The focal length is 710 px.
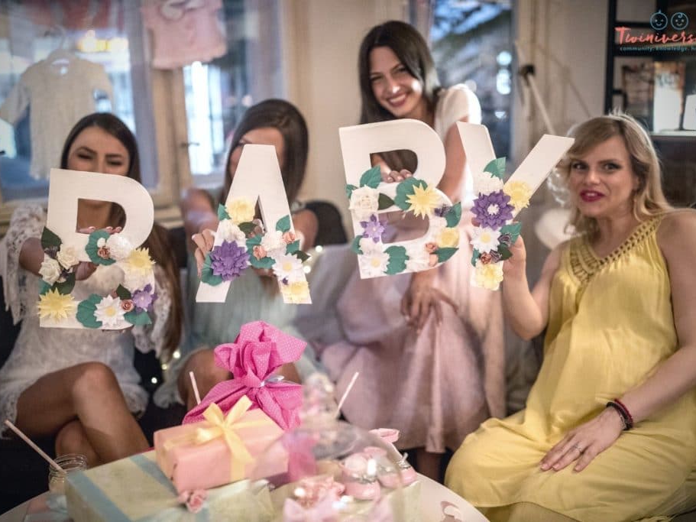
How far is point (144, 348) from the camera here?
6.72 feet

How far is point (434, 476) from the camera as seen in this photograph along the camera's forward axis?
2224 mm

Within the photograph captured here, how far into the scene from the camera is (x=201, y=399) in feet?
6.43

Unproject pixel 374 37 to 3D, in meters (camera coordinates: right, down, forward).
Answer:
(0.08, -0.70, 2.21)

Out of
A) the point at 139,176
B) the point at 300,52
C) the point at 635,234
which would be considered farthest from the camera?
the point at 300,52

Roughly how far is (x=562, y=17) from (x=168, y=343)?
1805 mm

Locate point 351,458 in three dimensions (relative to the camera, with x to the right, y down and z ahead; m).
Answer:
(0.00, 0.31, 1.13)

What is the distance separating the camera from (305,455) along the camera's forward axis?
110cm

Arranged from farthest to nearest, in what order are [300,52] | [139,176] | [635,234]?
[300,52] → [139,176] → [635,234]

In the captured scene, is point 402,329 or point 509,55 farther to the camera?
point 509,55

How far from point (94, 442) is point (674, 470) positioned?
137 centimetres

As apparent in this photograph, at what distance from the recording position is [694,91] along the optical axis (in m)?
2.14

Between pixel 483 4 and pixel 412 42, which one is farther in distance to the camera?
pixel 483 4

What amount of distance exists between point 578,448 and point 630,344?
28cm

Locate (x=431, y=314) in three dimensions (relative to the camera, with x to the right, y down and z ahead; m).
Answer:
(0.25, 0.16, 2.17)

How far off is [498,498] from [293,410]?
0.56 m

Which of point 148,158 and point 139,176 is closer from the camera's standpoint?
point 139,176

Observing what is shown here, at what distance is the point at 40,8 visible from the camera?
93.4 inches

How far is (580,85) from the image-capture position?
2.74 meters

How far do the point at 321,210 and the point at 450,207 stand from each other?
92cm

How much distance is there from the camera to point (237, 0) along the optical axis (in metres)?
2.58

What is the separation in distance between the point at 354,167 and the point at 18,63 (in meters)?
1.34

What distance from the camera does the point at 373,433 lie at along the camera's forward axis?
124cm
